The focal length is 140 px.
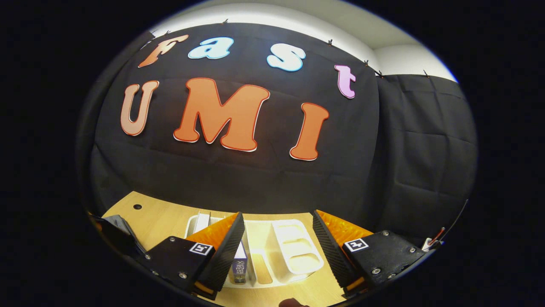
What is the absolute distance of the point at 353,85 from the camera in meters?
0.65

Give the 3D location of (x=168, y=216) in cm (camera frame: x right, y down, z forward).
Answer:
(-48.9, 31.4, 43.6)

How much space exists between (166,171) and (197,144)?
235 mm

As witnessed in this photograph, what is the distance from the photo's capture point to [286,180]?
661 mm

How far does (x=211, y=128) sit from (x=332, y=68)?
29.72 inches

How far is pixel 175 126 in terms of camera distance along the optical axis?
17.57 inches

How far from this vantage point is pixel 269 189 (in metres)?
0.65

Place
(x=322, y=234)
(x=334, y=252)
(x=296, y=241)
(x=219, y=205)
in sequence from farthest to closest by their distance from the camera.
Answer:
(x=219, y=205) → (x=296, y=241) → (x=322, y=234) → (x=334, y=252)

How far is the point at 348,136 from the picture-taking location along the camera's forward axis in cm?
71.3

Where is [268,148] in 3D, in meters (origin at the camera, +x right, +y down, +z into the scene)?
(-0.023, -0.042, 0.586)

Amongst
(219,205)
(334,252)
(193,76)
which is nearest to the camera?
(334,252)

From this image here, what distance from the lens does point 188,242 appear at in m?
0.06

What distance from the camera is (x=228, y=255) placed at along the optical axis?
75mm

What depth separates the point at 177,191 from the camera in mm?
538

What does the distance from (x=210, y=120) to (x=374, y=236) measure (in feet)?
1.89

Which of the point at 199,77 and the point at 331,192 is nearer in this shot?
the point at 199,77

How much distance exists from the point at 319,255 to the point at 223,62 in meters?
0.85

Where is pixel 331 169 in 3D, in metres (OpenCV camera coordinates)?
(0.324, 0.075, 0.723)

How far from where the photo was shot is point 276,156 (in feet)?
1.99

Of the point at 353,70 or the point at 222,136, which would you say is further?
the point at 353,70

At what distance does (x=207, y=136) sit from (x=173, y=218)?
0.46 metres

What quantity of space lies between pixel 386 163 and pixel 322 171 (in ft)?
1.89
